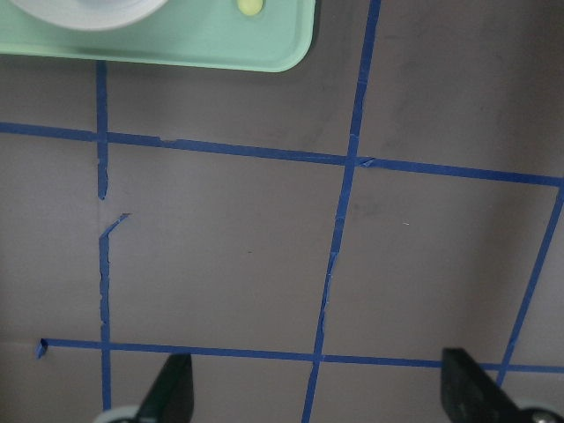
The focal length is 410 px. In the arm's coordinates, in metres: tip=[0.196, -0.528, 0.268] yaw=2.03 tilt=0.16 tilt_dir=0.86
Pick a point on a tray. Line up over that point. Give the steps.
Tray: at (190, 33)
Where the gripper would land: (280, 204)
Gap right in the image ~ -0.076 m
Gap up in the image ~ 0.162 m
Image right, in the arm's axes = (cos(yaw), sin(yaw)) = (cos(2.03), sin(2.03)) = (-0.443, 0.896)
Image up, in the arm's axes = (-sin(yaw), cos(yaw)) = (-0.896, -0.443)
Move = gap right * image right + gap up * image up = -0.076 * (-0.443, 0.896) + 0.162 * (-0.896, -0.443) = (-0.111, -0.140) m
Target = tip + move = (0.196, -0.528) + (-0.111, -0.140) = (0.085, -0.668) m
Distance to move = sqrt((-0.111)**2 + (-0.140)**2) = 0.179 m
Lined up already (within 0.02 m)? 0.179 >= 0.02, so no
